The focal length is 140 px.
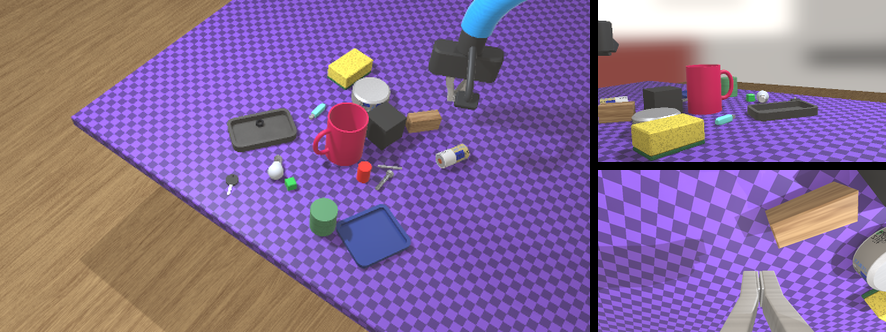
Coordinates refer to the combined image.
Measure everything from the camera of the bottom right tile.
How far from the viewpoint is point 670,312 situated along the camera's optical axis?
26.9cm

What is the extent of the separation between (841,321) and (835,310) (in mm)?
46

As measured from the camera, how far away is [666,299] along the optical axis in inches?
9.64

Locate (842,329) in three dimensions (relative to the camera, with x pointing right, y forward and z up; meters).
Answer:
(0.214, 0.301, -0.168)

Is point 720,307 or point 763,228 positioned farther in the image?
point 720,307

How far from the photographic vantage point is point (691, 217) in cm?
15.5

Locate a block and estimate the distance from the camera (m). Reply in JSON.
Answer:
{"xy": [814, 213], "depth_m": 0.113}

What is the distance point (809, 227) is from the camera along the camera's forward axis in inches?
4.72

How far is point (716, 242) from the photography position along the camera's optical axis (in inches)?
6.85

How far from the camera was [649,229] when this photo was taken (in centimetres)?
16.5

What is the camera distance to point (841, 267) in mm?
197

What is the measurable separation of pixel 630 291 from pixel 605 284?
3.7cm

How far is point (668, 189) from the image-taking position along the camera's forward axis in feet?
0.453

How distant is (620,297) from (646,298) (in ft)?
0.152

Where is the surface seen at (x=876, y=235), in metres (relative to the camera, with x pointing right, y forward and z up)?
(0.150, 0.157, 0.017)

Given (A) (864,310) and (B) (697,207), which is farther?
(A) (864,310)

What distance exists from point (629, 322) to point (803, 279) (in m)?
0.356

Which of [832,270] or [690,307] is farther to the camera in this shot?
[690,307]
